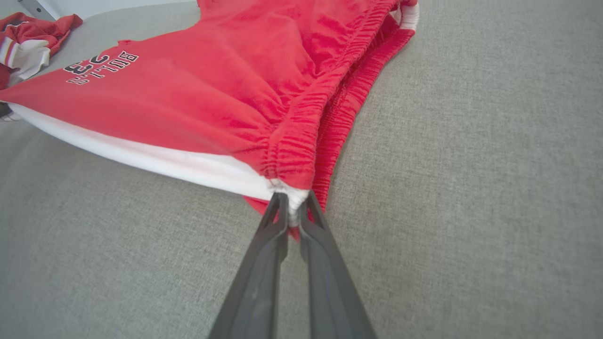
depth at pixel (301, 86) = 14.6 centimetres
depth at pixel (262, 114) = 13.8 centimetres
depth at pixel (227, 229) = 12.9 centimetres
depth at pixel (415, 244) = 10.7 centimetres
